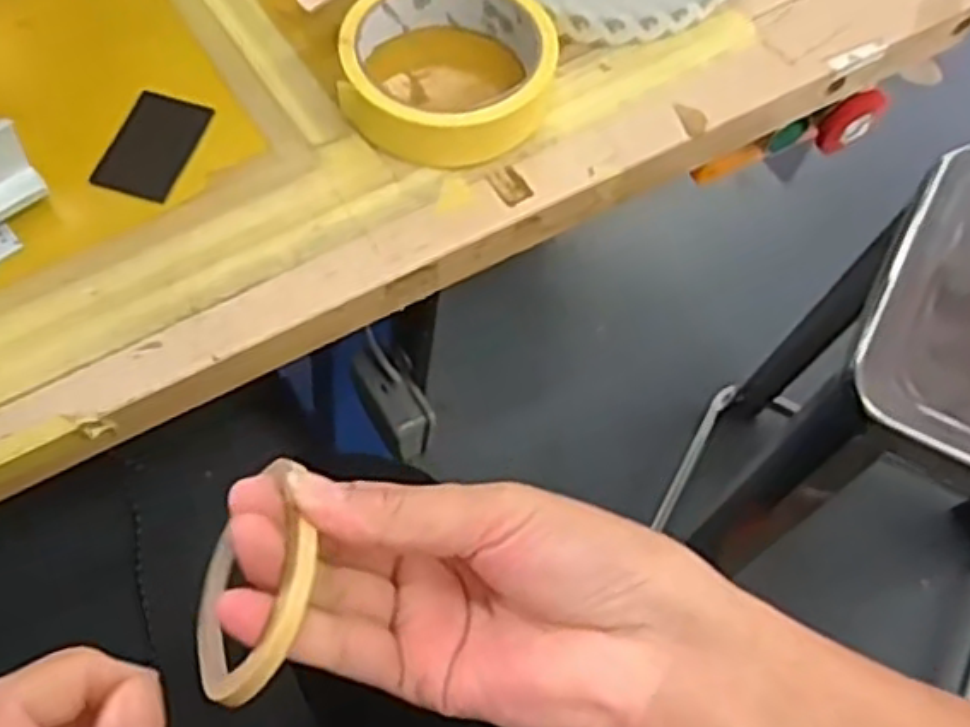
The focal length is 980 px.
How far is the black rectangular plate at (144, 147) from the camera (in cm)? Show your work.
Endpoints: (180, 98), (123, 195)
Actual size ≈ 4.8 cm
Size in the image = √((180 - 123)² + (195 - 98)²) = 113 px
Depth = focal length · actual size / size in the image = 980 · 4.8 / 113 = 41.6 cm
